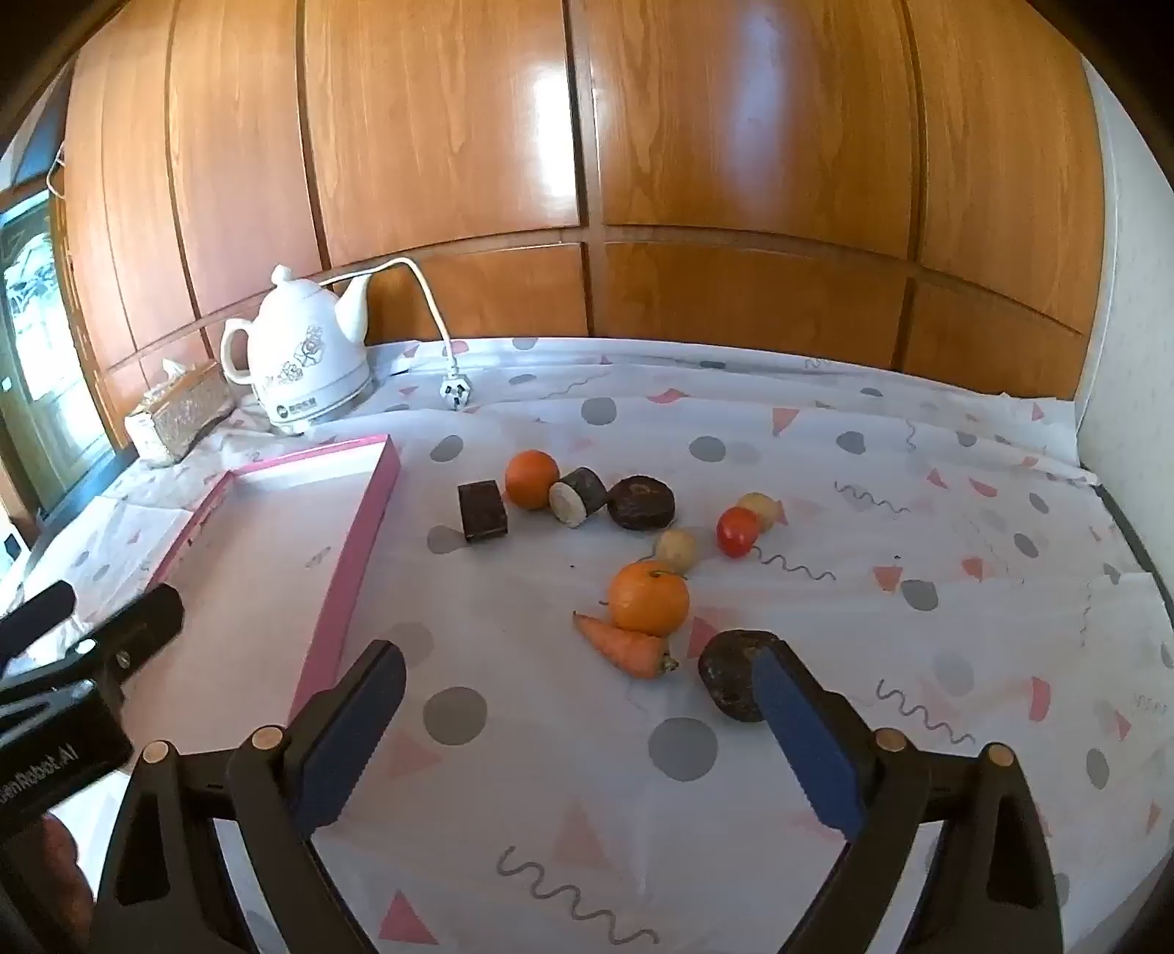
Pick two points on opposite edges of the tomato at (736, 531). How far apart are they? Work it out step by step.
Actual span ~ 3.0 cm
Endpoints: (725, 554), (748, 509)
Span in the image = sqrt((748 - 725)**2 + (554 - 509)**2) = 51 px
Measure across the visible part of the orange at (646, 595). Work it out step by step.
Actual span ~ 4.0 cm
Endpoints: (609, 588), (689, 604)
Span in the image = sqrt((689 - 609)**2 + (604 - 588)**2) = 82 px
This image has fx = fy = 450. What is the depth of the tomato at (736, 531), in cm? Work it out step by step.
Distance = focal length * actual span / span in the image = 450 * 3.0 / 51 = 26.5 cm
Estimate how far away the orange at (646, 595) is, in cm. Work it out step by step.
Distance = focal length * actual span / span in the image = 450 * 4.0 / 82 = 22.0 cm
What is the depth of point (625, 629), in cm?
21.2
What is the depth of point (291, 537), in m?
0.29
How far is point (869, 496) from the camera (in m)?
0.30
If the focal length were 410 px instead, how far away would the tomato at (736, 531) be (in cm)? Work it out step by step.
Distance = focal length * actual span / span in the image = 410 * 3.0 / 51 = 24.1 cm
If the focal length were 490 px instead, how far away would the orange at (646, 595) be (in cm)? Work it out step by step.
Distance = focal length * actual span / span in the image = 490 * 4.0 / 82 = 23.9 cm
